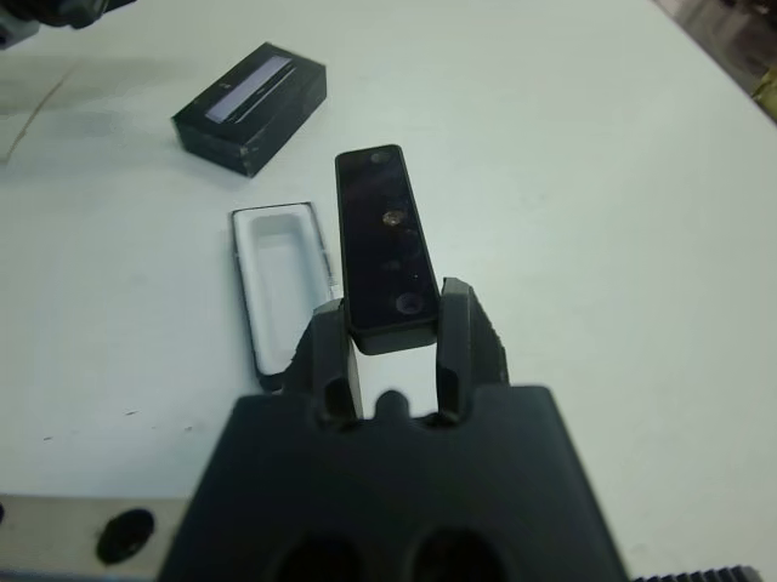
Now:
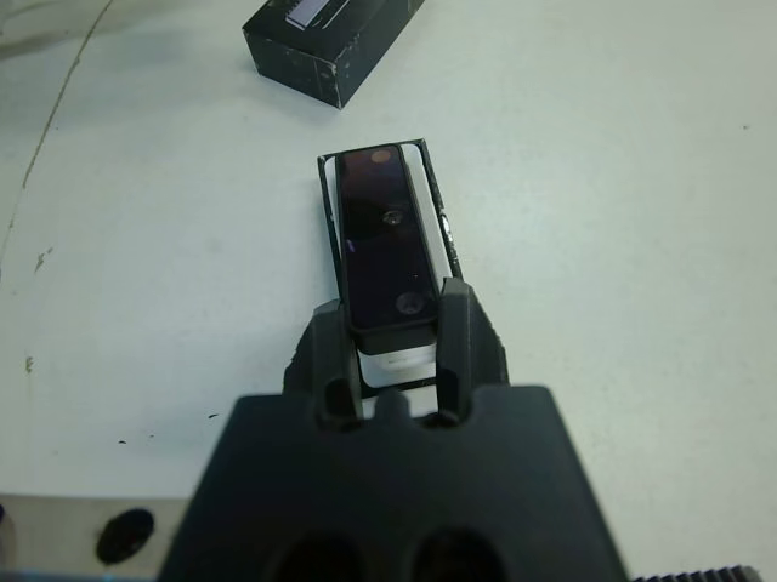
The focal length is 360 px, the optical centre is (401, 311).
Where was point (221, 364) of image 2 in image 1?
[141, 372]
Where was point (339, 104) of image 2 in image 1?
[249, 175]
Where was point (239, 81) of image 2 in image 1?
[167, 156]
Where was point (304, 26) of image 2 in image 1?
[220, 120]
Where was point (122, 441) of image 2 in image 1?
[47, 438]
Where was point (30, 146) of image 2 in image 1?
out of view
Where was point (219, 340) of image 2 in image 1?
[140, 353]
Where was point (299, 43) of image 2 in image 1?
[216, 131]
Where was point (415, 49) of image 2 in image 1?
[311, 138]
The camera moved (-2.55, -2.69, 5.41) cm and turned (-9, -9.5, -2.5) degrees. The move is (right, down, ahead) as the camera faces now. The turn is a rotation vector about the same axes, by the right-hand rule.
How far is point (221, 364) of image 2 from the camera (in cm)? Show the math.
Match in image 1: (141, 372)
Lens distortion: small
With the camera's turn undone = (141, 372) rotated by (9, 9.5, 2.5) degrees = (224, 303)
Parallax in y = 303 - 364 = -61 px
Pixels from centre = 303 - 311 = -8 px
Depth = (focal length * move down - pixels from centre * move ahead) / parallax = (360 * (-2.69) - (-8) * 5.41) / (-61) = (-968.4 - (-43.28)) / (-61) = -925.12 / (-61) = 15.2 cm
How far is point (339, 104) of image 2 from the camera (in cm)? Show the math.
Match in image 1: (249, 175)
Lens distortion: small
With the camera's turn undone = (249, 175) rotated by (9, 9.5, 2.5) degrees = (314, 110)
Parallax in x = 314 - 339 = -25 px
Pixels from centre = 314 - 401 = -87 px
Depth = (focal length * move right - pixels from centre * move ahead) / parallax = (360 * (-2.55) - (-87) * 5.41) / (-25) = (-918 - (-470.67)) / (-25) = -447.33 / (-25) = 17.9 cm
